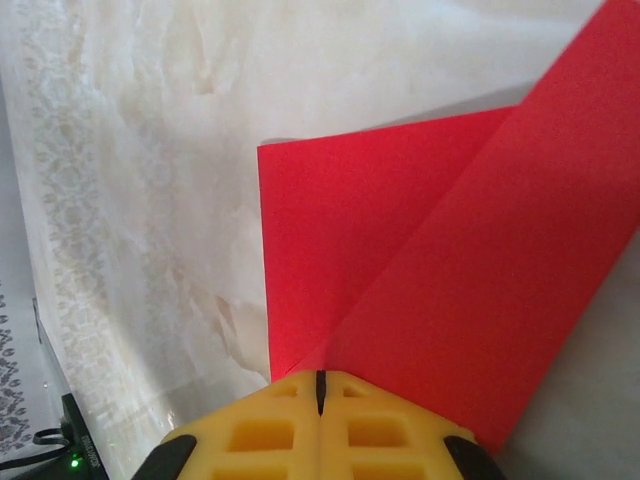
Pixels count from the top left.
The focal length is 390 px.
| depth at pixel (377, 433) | 7 centimeters. |
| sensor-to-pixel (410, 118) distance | 7 centimeters. |
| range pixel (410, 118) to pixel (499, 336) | 4 centimeters. |
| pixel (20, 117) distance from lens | 39 centimeters. |
